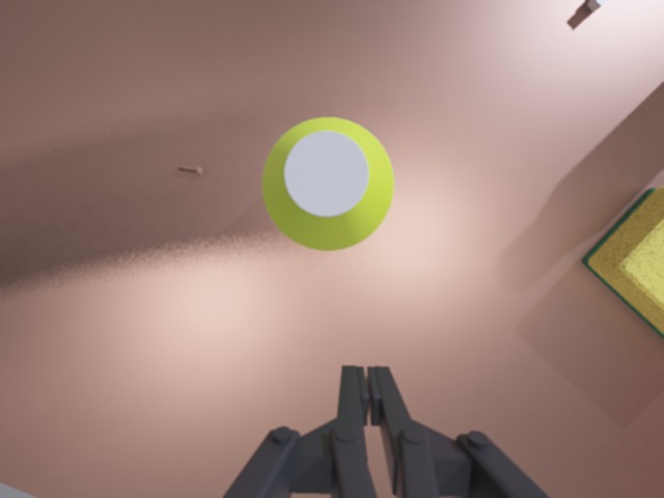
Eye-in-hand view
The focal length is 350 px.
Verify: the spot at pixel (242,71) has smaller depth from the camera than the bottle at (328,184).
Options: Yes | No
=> No
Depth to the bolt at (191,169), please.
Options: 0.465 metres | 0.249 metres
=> 0.249 metres
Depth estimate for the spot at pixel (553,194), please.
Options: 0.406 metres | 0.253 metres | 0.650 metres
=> 0.253 metres
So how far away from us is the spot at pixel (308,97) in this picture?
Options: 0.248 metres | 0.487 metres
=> 0.248 metres
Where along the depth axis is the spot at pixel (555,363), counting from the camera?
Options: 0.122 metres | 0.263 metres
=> 0.263 metres
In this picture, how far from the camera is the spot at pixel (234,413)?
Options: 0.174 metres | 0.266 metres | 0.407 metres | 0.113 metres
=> 0.266 metres
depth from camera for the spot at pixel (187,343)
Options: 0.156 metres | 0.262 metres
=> 0.262 metres
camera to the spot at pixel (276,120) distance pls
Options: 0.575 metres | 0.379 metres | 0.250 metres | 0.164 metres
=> 0.250 metres
